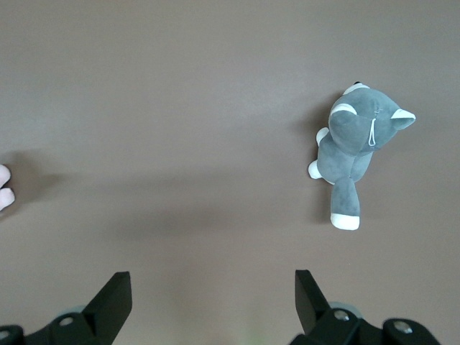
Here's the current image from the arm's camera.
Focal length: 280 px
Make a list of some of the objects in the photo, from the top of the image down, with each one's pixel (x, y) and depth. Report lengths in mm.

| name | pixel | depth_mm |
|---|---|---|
| gray plush toy | [364, 118] | 454 |
| white plush toy | [7, 198] | 613 |

